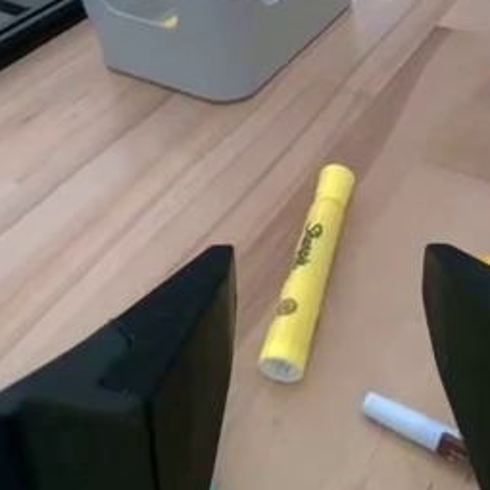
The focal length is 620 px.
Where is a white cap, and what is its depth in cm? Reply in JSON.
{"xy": [385, 412], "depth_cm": 23.4}
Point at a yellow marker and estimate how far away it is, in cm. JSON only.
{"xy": [293, 329], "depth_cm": 25.2}
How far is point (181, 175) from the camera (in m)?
0.351
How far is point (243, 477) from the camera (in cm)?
22.4
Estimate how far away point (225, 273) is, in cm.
9.4
